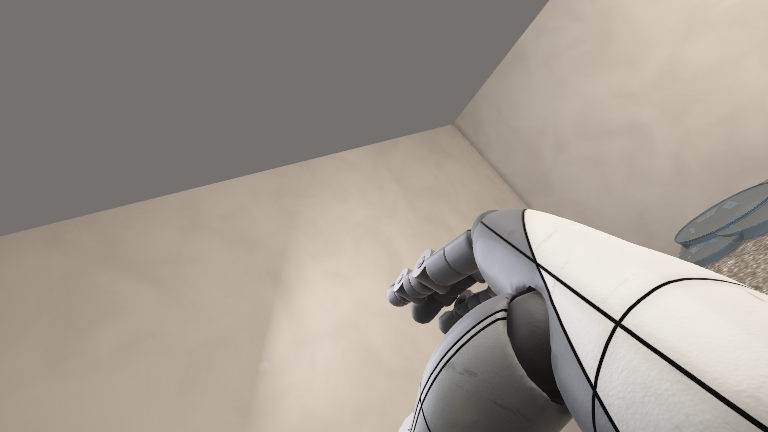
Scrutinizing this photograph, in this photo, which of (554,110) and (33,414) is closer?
(33,414)

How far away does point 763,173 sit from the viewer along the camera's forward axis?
2107mm

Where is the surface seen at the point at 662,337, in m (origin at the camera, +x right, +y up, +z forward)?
(0.041, -0.018, 0.054)

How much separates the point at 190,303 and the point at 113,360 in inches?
11.86

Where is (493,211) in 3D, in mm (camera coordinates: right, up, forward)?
(42, 2, 140)

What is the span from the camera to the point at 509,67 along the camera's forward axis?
2.876m

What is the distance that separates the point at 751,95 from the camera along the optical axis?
2044 millimetres

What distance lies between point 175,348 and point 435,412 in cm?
156.7

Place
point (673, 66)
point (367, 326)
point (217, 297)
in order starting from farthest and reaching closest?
point (673, 66) > point (367, 326) > point (217, 297)

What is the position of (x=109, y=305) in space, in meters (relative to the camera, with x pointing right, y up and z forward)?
(-1.015, -0.331, 1.346)

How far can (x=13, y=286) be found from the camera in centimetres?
125.2

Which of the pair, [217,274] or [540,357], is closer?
[540,357]

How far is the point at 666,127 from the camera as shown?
233.8cm

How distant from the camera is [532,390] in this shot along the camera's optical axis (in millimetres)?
75

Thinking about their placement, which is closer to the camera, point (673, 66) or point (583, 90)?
point (673, 66)

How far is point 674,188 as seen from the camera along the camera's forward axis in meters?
2.407

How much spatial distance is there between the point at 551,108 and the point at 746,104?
106.6cm

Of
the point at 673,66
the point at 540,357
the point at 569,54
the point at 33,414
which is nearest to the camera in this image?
the point at 540,357

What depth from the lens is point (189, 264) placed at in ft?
5.126

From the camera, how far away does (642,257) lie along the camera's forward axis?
7.1 cm

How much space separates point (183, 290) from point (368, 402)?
0.908 metres

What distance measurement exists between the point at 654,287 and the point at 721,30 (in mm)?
2910

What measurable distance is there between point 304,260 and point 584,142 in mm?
2198
